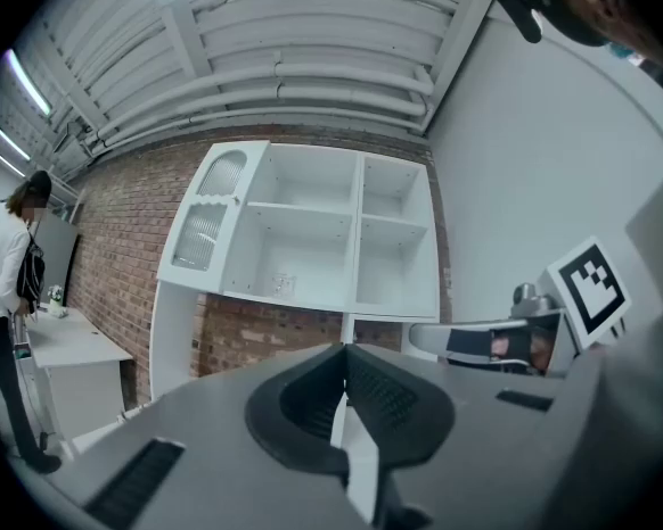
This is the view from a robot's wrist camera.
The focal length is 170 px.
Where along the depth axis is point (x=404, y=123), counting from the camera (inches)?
Somewhere near 37.4 inches.
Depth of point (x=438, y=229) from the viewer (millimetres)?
942 millimetres, roughly.
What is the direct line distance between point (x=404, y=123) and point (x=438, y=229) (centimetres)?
Around 81.4 centimetres, point to point.
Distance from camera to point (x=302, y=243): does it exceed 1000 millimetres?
no
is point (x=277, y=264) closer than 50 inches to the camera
yes
